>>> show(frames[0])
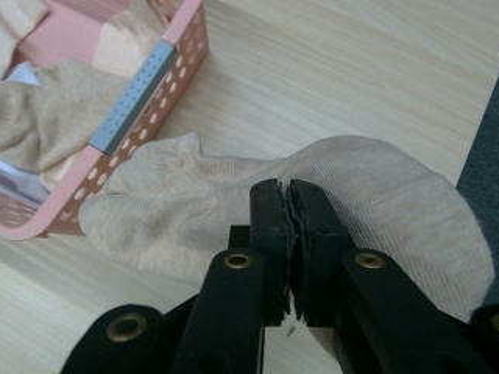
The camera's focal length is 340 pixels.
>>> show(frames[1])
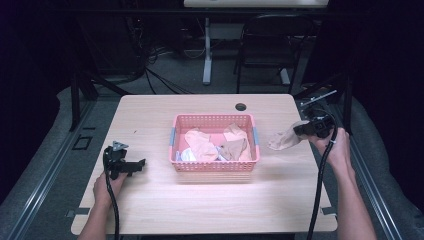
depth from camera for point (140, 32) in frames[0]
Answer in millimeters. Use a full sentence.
The camera is separated from point (140, 32) in frames[0] by 290 mm.
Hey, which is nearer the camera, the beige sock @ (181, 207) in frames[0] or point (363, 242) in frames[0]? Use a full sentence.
For the beige sock @ (181, 207) in frames[0] versus point (363, 242) in frames[0], closer to the camera is point (363, 242) in frames[0].
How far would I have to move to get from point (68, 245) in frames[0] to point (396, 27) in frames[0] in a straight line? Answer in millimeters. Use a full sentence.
Point (68, 245) in frames[0] and point (396, 27) in frames[0] are 338 mm apart.
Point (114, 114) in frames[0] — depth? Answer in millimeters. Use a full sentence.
Point (114, 114) in frames[0] lies at roughly 198 mm from the camera.
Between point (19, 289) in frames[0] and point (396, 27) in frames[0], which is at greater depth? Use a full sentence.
Seen from the camera, of point (19, 289) in frames[0] and point (396, 27) in frames[0] the further one is point (396, 27) in frames[0].
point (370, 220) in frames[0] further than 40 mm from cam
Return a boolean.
true
